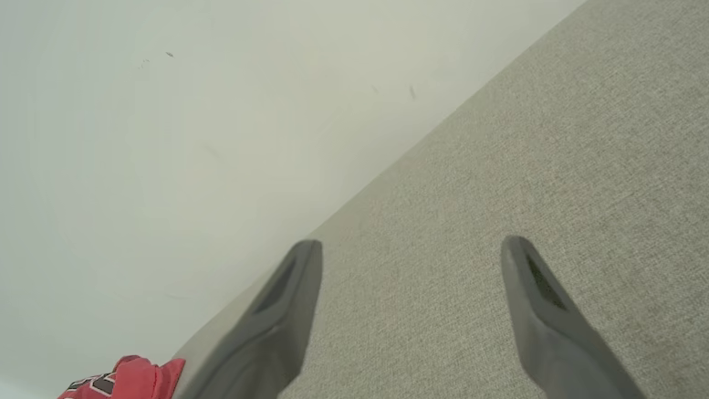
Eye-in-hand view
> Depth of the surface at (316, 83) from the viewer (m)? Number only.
0.627
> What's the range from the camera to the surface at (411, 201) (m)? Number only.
0.360
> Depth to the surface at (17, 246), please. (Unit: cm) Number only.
85.5
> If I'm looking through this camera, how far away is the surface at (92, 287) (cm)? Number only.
89.3
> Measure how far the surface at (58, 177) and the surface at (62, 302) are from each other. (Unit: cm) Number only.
30.0
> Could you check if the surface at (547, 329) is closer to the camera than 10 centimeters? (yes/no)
Yes.
